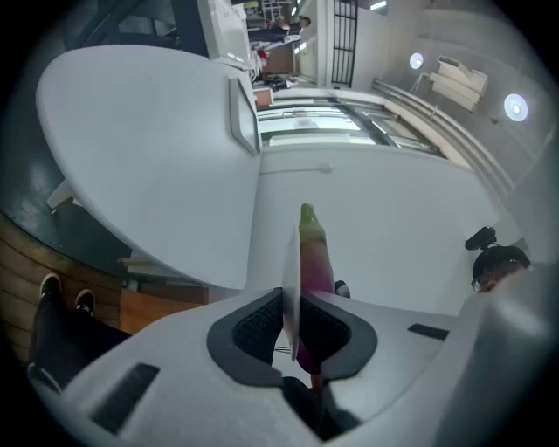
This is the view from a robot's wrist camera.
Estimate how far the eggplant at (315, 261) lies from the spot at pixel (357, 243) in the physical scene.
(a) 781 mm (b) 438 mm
a
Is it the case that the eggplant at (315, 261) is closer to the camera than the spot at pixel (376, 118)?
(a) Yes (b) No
a
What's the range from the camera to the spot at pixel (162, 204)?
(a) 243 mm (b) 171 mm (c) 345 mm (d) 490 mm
b
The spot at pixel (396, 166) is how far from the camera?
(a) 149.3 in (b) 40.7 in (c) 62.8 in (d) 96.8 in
b
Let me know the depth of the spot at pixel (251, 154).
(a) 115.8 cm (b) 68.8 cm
b
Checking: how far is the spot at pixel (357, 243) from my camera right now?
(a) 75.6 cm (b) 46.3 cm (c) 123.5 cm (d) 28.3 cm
a
